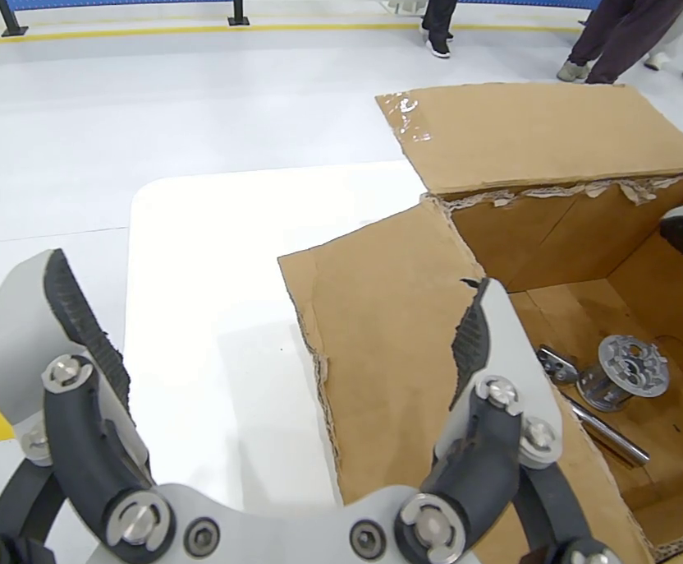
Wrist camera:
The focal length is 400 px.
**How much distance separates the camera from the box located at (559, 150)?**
around 13.7 in

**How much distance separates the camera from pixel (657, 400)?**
around 16.3 in

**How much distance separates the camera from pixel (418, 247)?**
around 10.6 in

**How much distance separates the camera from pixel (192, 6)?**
around 95.0 in

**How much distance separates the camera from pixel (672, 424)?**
around 15.8 in

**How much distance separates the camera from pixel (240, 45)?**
around 90.8 in

